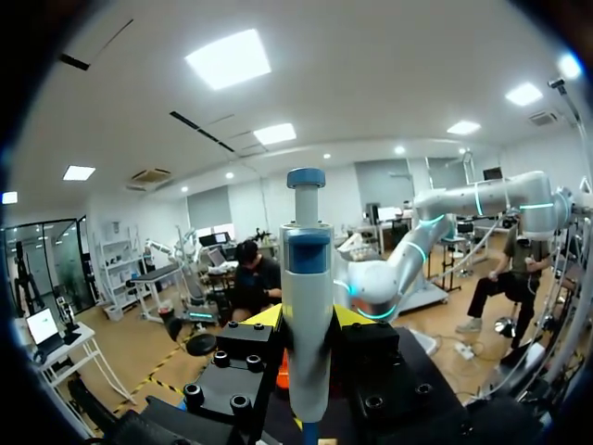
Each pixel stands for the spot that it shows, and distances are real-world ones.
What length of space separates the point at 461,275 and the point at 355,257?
84.42 inches

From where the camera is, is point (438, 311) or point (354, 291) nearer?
point (354, 291)

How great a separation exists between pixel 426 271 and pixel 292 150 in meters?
3.408

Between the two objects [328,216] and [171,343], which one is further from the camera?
[328,216]

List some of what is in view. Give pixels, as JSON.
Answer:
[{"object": "blue-and-white plastic pipette", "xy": [306, 307]}]

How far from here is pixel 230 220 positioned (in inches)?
215.86

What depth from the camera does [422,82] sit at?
1.523 meters

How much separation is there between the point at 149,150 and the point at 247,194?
135.21 inches

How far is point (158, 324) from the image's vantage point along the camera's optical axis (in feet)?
7.126

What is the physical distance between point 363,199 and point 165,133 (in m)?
4.905

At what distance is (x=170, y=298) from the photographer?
131.50 inches

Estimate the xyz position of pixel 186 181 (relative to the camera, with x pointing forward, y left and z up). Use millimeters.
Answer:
(3716, 2669, 1141)

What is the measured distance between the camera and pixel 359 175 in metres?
5.259

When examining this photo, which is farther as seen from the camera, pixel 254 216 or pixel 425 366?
pixel 254 216

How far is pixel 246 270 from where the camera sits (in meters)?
1.832

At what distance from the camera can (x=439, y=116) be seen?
7.663 feet

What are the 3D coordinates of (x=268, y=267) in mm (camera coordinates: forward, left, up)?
(1888, 371, -346)

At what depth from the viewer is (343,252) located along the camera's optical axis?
2.276 meters
